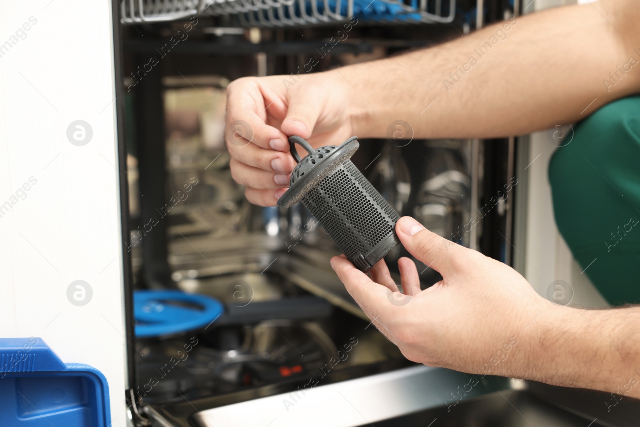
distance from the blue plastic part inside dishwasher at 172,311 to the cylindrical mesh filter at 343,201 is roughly 18 in
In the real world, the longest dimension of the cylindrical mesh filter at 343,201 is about 5 in.
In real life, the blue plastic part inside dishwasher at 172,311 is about 5 in long.
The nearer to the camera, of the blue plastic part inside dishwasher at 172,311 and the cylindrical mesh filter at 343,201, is the cylindrical mesh filter.
